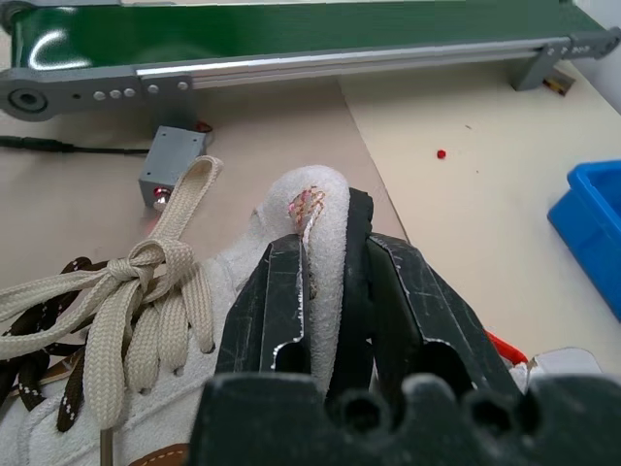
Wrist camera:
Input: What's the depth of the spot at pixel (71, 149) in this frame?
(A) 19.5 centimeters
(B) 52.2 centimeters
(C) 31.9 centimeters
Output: C
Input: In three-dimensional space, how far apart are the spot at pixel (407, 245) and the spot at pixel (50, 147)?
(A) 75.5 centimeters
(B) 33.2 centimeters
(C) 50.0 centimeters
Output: B
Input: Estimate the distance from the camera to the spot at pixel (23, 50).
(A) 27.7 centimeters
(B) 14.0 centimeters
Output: A
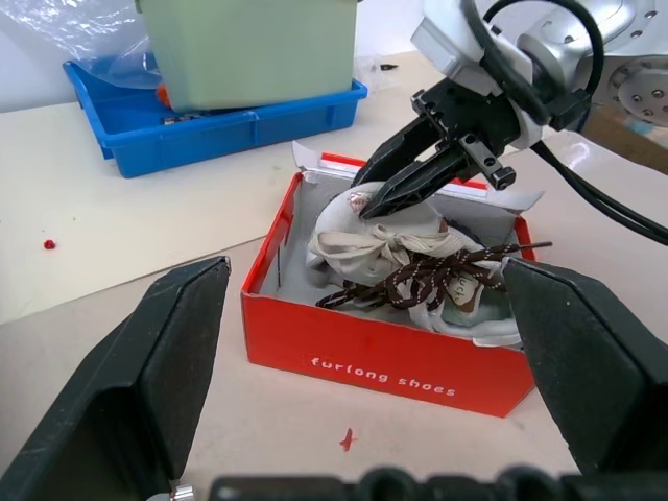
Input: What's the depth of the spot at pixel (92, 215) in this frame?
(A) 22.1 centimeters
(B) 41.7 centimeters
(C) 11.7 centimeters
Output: B
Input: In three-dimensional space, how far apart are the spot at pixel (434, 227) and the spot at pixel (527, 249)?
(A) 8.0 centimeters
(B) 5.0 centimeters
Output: A
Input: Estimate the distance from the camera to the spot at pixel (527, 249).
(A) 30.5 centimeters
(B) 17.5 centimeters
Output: A
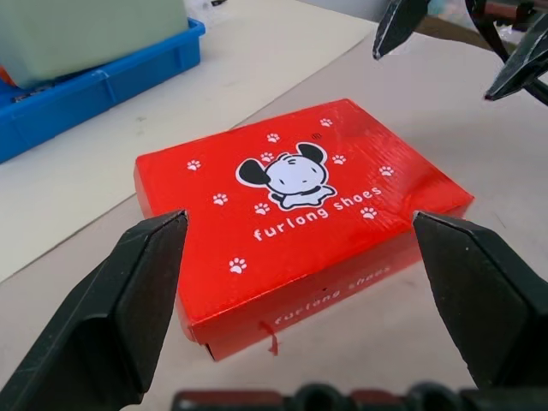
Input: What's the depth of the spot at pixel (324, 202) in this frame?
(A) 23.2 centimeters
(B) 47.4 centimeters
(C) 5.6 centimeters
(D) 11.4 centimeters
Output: A
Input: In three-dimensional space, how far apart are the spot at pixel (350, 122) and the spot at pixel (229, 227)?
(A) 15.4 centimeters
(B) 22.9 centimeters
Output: A
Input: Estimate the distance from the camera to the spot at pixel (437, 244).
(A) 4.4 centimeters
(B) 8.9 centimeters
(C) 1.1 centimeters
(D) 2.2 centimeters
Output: B
